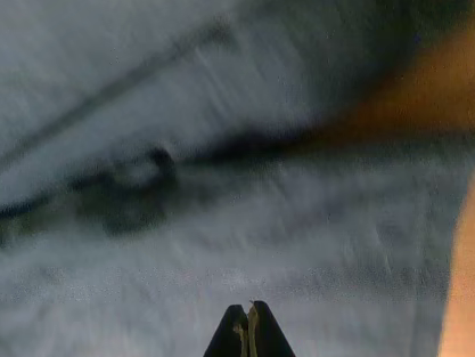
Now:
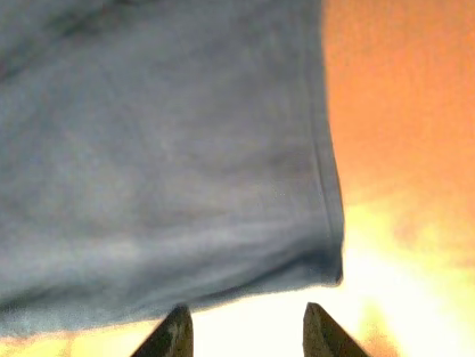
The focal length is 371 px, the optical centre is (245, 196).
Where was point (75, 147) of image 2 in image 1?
[67, 244]
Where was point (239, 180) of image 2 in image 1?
hidden
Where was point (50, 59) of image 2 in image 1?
[50, 130]
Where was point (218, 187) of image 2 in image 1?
hidden
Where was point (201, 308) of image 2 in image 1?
out of view
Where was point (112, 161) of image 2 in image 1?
[110, 274]
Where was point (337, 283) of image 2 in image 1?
out of view
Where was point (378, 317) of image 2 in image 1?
out of view
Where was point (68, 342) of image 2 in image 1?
out of view
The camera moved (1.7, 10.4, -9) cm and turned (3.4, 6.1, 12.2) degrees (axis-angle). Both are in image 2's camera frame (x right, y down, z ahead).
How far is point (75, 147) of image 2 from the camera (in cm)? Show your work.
Match in image 1: (67, 244)
Lens distortion: small
Without the rotation = (67, 244) rotated by (-3.4, -6.1, -12.2) degrees = (31, 314)
Shift in y = 314 - 147 = 167 px
Pixels from centre = 314 - 196 = 118 px
Depth = (focal length × move down - pixels from centre × move ahead) / shift = (371 × 10.4 - 118 × (-9)) / 167 = (3858.4 - (-1062)) / 167 = 4920.4 / 167 = 29.5 cm
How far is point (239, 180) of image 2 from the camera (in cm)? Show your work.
Match in image 1: hidden, so can't triangulate
Depth by eye ≈ 28.5 cm
